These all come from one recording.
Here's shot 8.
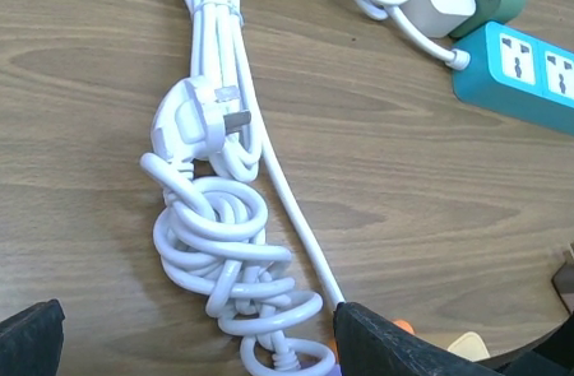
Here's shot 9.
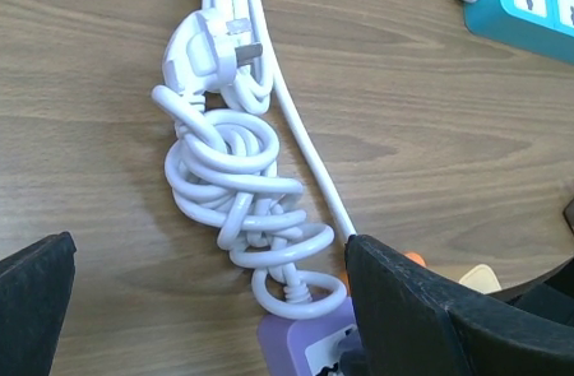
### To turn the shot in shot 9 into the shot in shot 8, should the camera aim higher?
Yes

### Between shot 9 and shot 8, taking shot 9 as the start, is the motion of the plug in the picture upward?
No

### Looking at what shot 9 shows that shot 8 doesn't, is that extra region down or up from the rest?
Down

